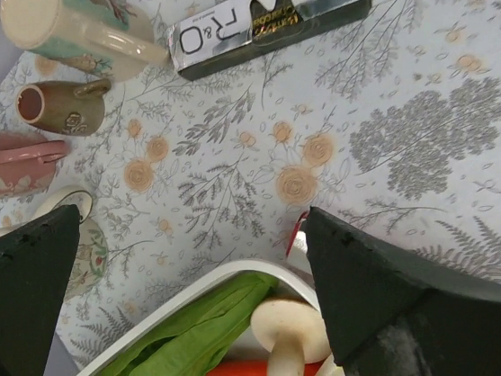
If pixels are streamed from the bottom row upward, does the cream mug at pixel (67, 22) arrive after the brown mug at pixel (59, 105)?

yes

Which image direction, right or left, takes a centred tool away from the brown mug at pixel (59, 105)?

right

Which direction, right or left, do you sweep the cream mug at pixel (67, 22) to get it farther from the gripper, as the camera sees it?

left

